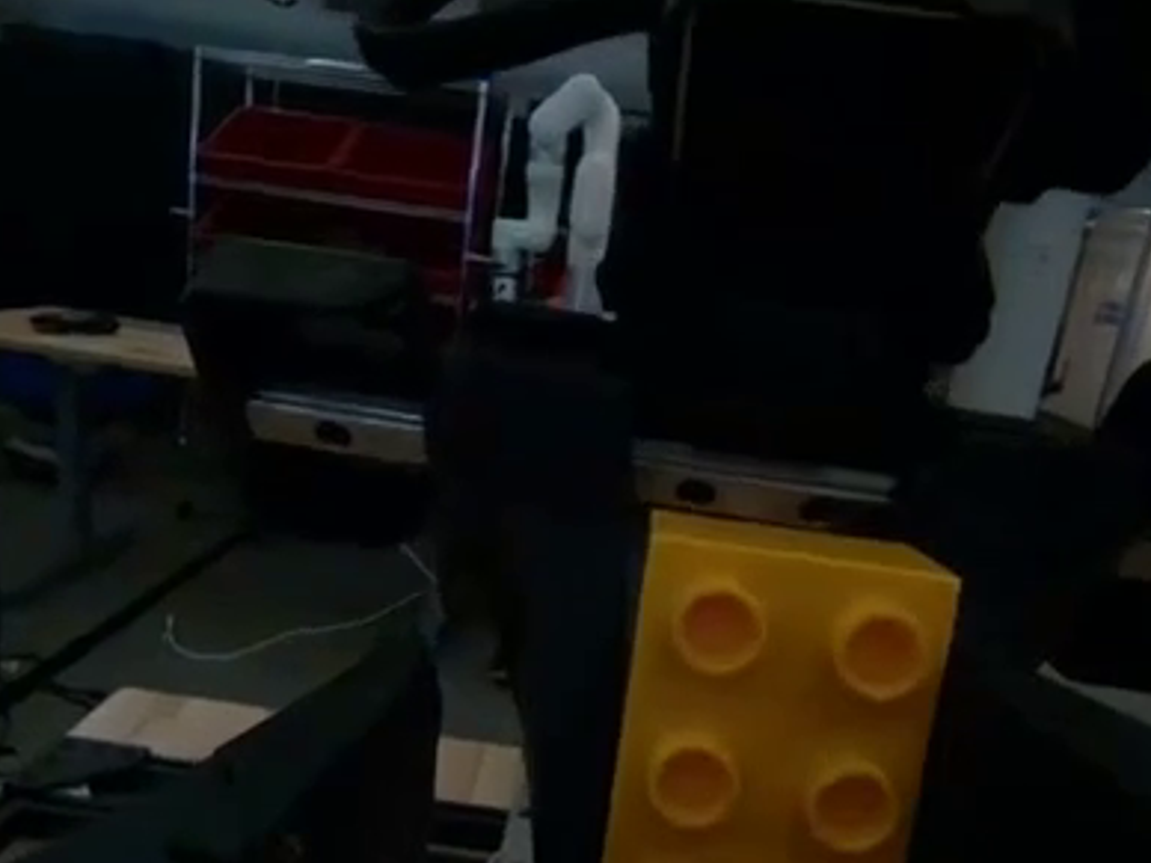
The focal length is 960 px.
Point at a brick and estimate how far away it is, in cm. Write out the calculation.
Location: (775, 751)
Edges: (615, 776), (909, 819)
Size in pixels = √((909 - 615)² + (819 - 776)²) = 297 px
Real size ≈ 2.9 cm
Depth = focal length · real size / size in pixels = 960 · 2.9 / 297 = 9.4 cm
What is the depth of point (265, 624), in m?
2.725
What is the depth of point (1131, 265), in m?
3.664
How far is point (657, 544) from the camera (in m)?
0.094
